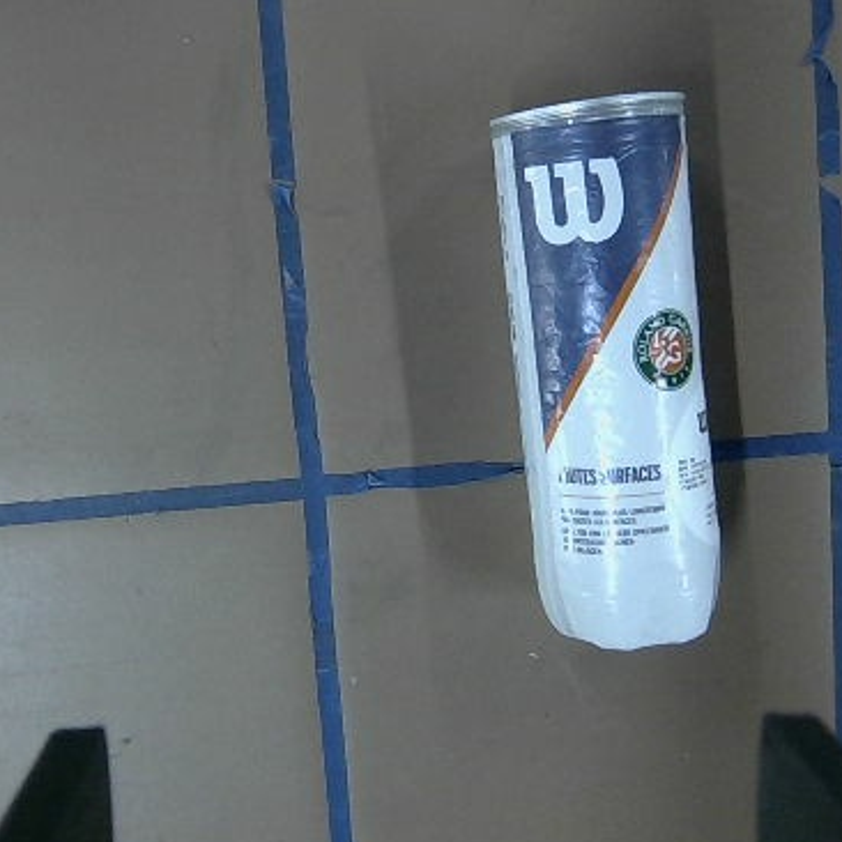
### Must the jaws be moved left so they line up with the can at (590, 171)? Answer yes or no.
no

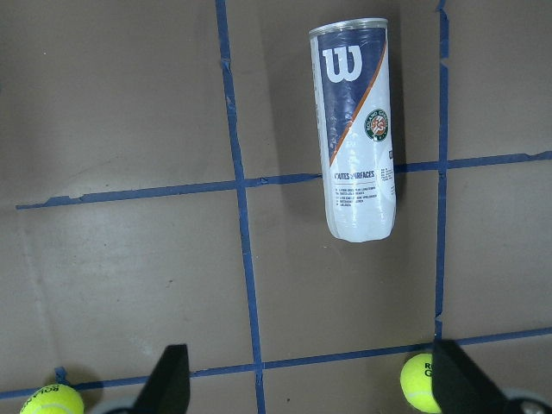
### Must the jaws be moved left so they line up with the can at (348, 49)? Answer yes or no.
no

